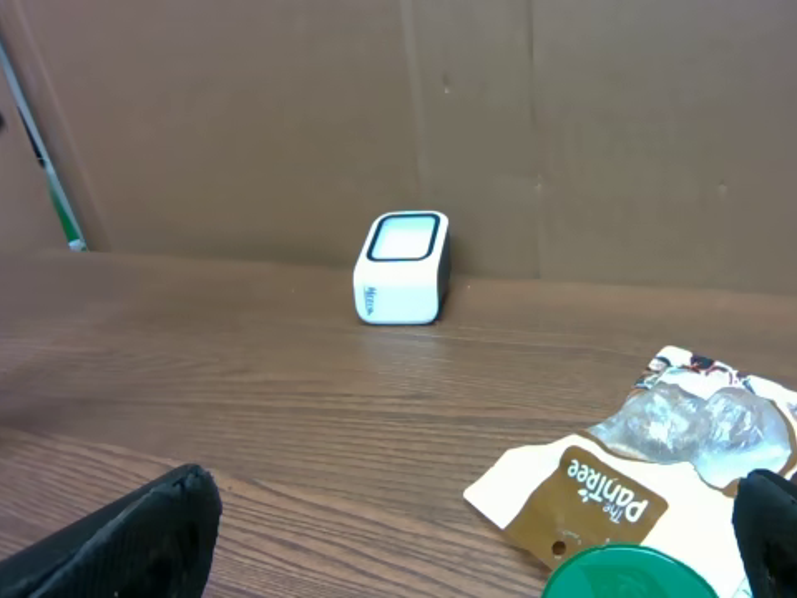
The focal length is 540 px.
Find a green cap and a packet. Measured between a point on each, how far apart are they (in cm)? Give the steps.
Green cap: pixel (620, 570), depth ~ 19.1 cm
Packet: pixel (630, 482), depth ~ 29.4 cm
Gap across the image ~ 3.2 cm
Depth gap = 29.4 - 19.1 = 10.3 cm
Straight-line distance = sqrt(gap across the image**2 + depth gap**2) = sqrt(3.2**2 + 10.3**2) = 10.8 cm
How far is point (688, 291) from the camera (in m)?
0.58
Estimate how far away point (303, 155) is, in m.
0.70
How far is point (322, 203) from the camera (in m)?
0.72
